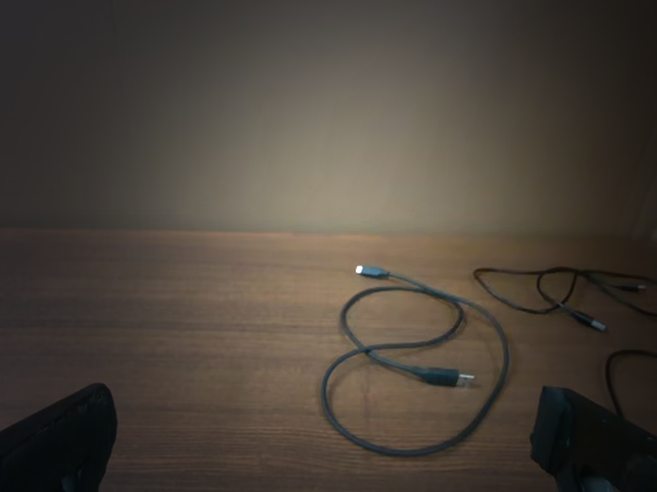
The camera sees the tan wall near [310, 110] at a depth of 22.7 inches.
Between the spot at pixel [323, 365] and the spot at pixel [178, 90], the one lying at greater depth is the spot at pixel [178, 90].
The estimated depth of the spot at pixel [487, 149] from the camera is 24.0 inches.
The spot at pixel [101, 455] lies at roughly 3.5 inches from the camera.
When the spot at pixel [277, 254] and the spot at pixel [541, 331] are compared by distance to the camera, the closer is the spot at pixel [541, 331].
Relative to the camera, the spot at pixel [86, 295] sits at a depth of 18.3 inches.
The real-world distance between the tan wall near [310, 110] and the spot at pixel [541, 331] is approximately 14.9 inches.
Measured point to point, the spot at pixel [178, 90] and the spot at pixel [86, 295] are 10.8 inches apart.
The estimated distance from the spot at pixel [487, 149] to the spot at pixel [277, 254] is 12.7 inches.
